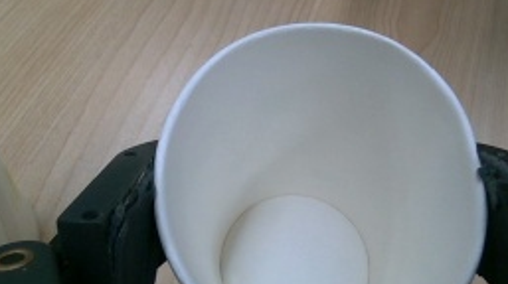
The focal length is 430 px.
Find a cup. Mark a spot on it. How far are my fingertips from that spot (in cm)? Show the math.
Where the fingertips would meet: at (305, 192), depth ≈ 11.4 cm
Cup: at (319, 198), depth ≈ 14.0 cm
Forward = object depth − fingertip depth = 14.0 − 11.4 = 2.6 cm
Right of the fingertips ≈ 0.7 cm
Down from the fingertips ≈ 0.4 cm
Distance = √(forward² + right² + down²) = √(2.6² + 0.7² + 0.4²) = 2.7 cm
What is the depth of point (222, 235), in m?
0.131
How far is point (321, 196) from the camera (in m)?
0.139
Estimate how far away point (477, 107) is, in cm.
20.8
